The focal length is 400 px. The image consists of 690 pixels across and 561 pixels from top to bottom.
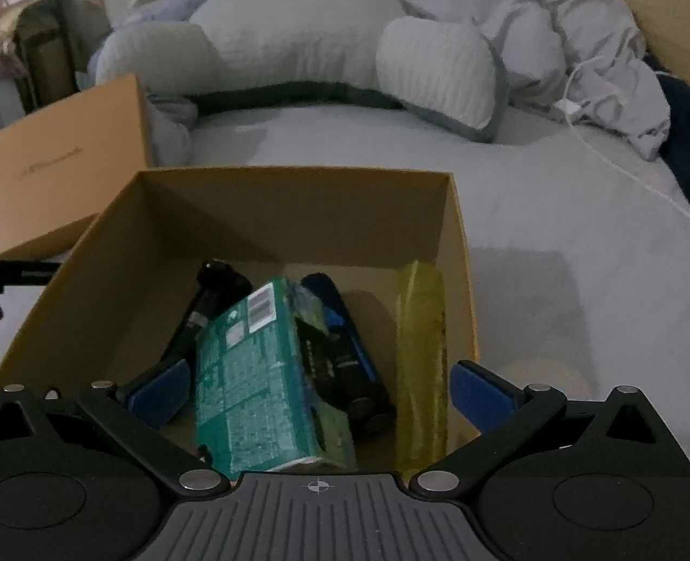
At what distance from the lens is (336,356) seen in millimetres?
279

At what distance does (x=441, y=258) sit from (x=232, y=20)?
0.621 m

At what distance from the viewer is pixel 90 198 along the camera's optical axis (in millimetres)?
428

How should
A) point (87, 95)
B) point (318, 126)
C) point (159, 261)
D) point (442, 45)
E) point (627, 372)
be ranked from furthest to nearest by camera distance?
point (318, 126), point (442, 45), point (87, 95), point (159, 261), point (627, 372)

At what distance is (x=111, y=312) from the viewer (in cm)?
31.8

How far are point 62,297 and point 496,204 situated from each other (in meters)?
0.486

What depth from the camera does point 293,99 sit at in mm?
757

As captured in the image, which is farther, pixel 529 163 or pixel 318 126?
pixel 318 126

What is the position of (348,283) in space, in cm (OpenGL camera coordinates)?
(0.4, -0.3, -38.9)

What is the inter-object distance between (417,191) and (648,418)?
282 millimetres

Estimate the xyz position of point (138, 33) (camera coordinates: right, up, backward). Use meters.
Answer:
(-0.357, 0.433, -0.549)

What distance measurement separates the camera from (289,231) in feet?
1.250

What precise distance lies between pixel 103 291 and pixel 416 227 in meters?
0.282

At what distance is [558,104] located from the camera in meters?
0.729

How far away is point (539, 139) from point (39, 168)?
81.7 centimetres

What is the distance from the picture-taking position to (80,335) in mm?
279

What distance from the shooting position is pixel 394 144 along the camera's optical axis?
0.622 metres

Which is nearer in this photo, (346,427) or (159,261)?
(346,427)

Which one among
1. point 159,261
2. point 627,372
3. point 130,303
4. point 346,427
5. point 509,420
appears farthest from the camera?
point 159,261

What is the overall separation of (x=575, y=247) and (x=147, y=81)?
27.73 inches

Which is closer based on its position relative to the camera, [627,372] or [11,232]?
[627,372]

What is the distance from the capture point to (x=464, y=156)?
1.925 ft

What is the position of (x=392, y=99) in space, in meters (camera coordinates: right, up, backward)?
(0.093, 0.338, -0.707)
